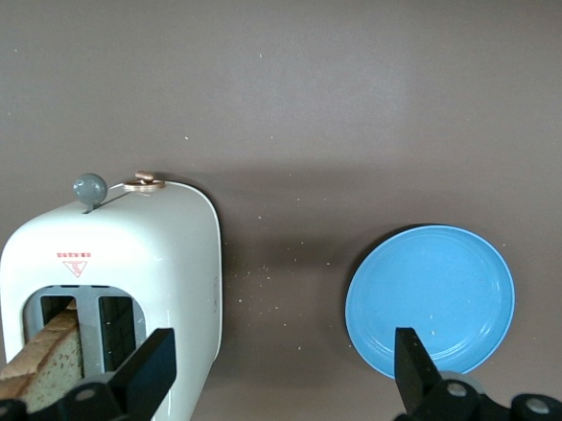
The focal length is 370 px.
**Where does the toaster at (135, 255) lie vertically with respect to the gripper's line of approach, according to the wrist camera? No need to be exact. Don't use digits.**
Up: ten millimetres

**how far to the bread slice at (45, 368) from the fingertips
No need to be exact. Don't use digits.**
One hundred eighty-eight millimetres

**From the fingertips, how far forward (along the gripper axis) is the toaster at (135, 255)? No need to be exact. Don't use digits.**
One hundred three millimetres

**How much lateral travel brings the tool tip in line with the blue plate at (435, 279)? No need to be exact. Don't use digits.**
Right: one hundred sixty millimetres

